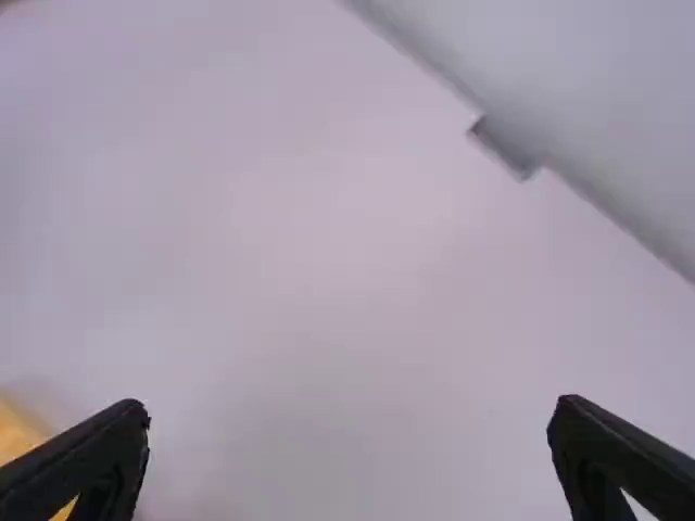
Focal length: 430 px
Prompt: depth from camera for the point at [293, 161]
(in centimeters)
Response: 31.3 cm

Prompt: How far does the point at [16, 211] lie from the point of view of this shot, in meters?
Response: 0.263 m

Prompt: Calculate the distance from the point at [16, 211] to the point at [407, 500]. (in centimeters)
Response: 29.9 cm

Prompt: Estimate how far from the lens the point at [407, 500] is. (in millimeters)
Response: 252 mm

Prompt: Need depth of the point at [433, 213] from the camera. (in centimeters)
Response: 32.2 cm

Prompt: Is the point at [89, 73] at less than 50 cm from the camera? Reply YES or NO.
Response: YES

